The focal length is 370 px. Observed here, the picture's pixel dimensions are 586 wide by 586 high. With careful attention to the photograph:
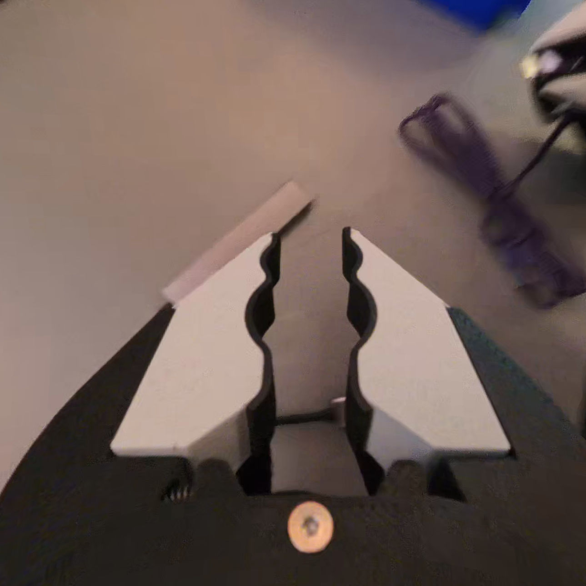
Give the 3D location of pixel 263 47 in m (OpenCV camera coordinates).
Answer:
(-0.022, -0.191, 0.275)

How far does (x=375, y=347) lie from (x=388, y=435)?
2.0 centimetres

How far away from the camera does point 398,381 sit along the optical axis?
0.244ft

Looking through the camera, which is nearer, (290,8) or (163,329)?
(163,329)

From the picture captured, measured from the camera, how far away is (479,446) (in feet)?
0.206

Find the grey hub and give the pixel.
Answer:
[240,237]

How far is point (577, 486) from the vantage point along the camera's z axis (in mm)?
57

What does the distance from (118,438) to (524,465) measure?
69 mm

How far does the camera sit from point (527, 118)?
28.4 cm

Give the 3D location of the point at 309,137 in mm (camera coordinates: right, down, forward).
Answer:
(13, -111, 253)

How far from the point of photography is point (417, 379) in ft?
0.244

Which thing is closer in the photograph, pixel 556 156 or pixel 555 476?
pixel 555 476

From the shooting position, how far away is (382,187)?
0.247 metres

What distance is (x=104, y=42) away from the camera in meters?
0.258

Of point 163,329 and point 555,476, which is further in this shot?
point 163,329

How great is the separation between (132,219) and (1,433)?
12.3cm

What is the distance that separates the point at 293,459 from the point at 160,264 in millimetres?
129

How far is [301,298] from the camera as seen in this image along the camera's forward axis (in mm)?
218
